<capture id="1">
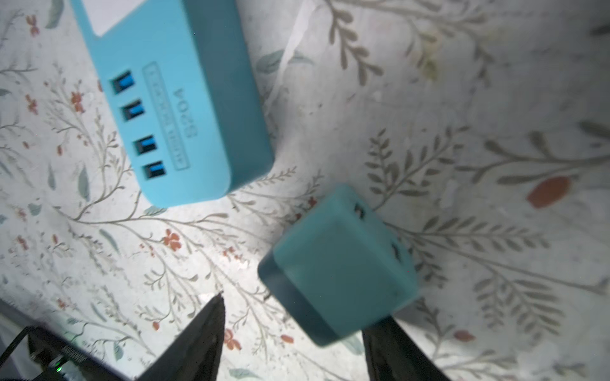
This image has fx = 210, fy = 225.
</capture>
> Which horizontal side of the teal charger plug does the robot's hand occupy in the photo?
right
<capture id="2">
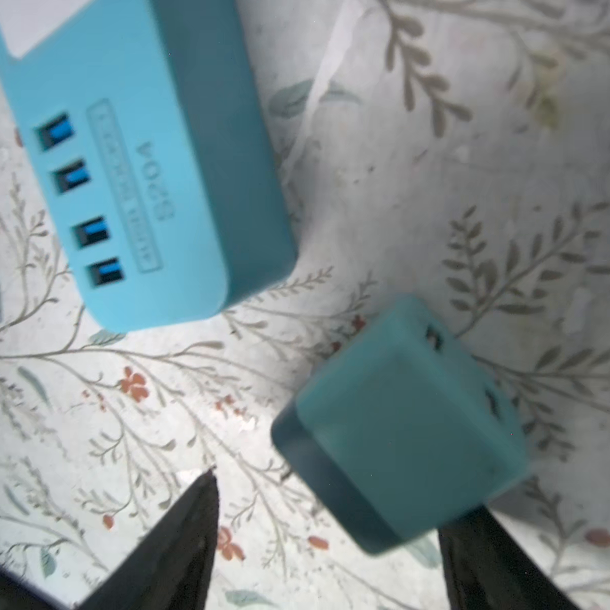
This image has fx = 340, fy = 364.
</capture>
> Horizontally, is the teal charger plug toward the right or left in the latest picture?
left
